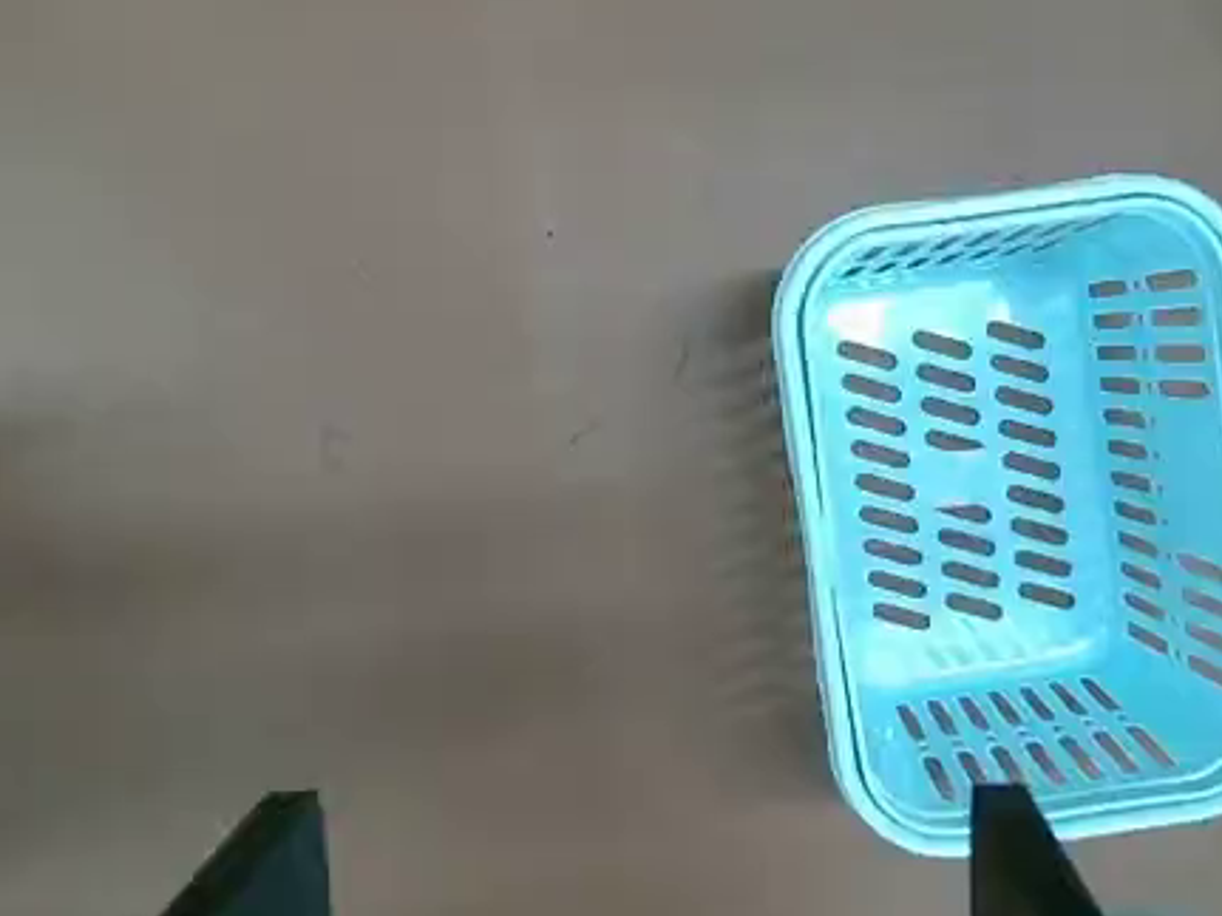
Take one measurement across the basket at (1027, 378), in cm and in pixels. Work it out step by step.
Physical size ≈ 28.2 cm
Opposite edges: (999, 197), (1083, 835)
Apparent size = √((1083 - 999)² + (835 - 197)²) = 644 px
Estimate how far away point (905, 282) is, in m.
0.578
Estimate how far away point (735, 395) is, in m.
0.595
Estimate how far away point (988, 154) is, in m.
0.591
